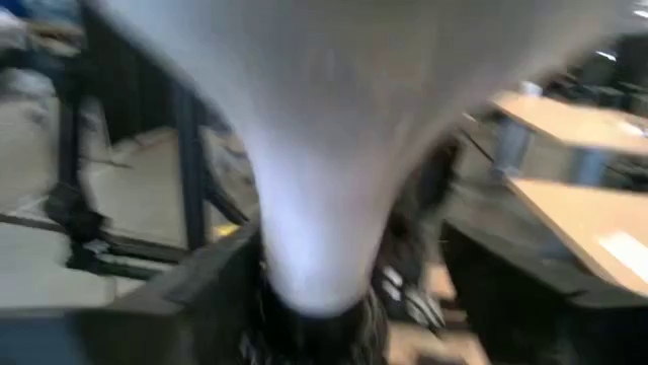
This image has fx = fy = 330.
How much farther the surface at (626, 261) is than the surface at (540, 329) from the camera: 0.624 m.
When the surface at (92, 237) and the surface at (298, 189) are compared by distance to the camera, the closer is the surface at (298, 189).
Measured point to point, the surface at (556, 288) and the surface at (626, 261) are 0.883 m apart.
In this image, the depth of the surface at (556, 288) is roughly 0.063 m.
The picture puts the surface at (576, 223) at a depth of 0.826 m.
The distance between the camera and the surface at (511, 303) comes out to 0.074 m.
